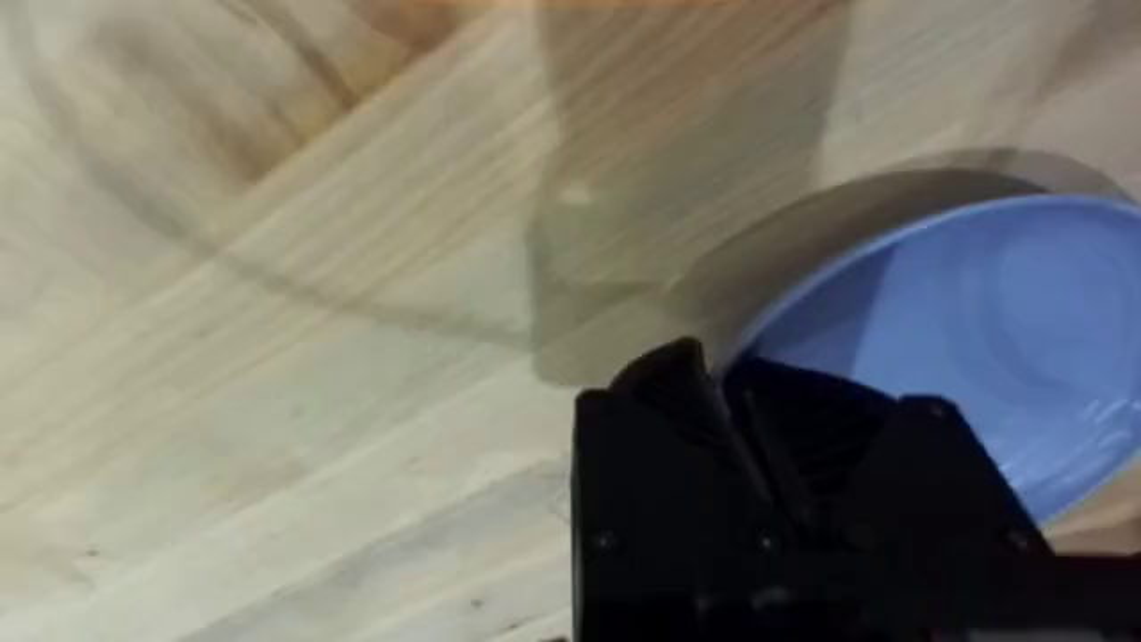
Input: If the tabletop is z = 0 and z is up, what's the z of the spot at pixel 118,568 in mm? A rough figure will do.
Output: about 0 mm
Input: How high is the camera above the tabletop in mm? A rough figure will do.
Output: about 175 mm
